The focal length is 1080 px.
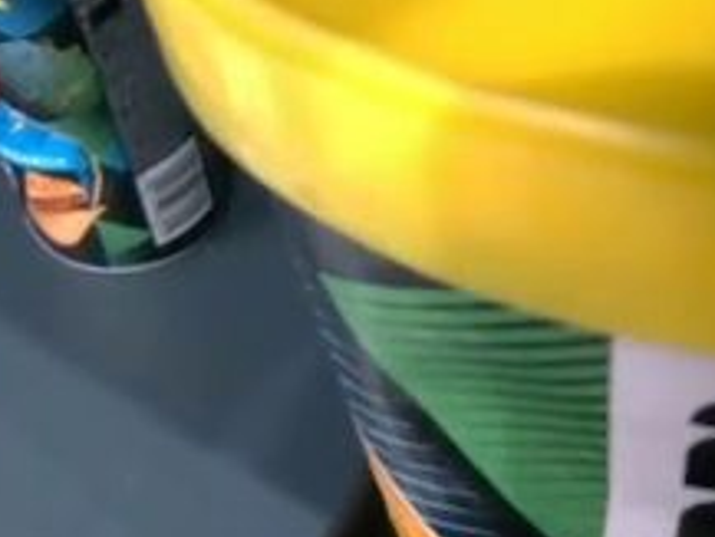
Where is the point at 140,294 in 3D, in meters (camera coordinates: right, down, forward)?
(-0.068, 0.010, 0.385)

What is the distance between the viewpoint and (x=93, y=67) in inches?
13.46

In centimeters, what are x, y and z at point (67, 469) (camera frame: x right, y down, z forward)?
(-8.1, 5.9, 33.7)

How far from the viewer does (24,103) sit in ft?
1.150

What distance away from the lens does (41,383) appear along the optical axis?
361 mm

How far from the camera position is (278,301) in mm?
369

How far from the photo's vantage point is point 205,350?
359 mm

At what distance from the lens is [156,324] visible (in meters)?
0.372

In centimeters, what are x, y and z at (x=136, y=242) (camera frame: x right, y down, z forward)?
(-7.0, -0.8, 39.3)

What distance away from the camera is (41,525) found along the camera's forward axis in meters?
0.327

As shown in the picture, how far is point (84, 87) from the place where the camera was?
346 mm

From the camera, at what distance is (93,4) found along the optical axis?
32.8cm
